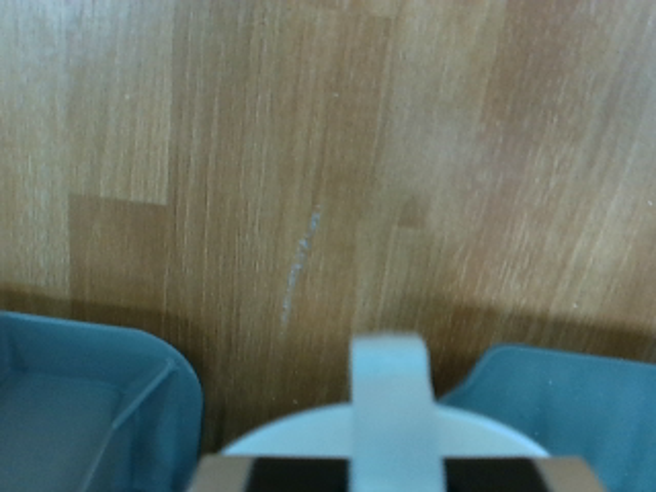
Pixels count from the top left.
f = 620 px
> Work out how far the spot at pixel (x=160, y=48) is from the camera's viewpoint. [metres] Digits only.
0.161
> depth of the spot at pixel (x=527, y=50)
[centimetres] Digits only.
16.0
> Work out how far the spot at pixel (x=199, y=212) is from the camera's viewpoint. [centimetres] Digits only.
17.9
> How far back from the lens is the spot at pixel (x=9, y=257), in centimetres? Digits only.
18.5
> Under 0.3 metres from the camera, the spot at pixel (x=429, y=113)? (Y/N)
Y
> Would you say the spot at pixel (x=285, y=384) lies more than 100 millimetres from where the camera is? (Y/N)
Y
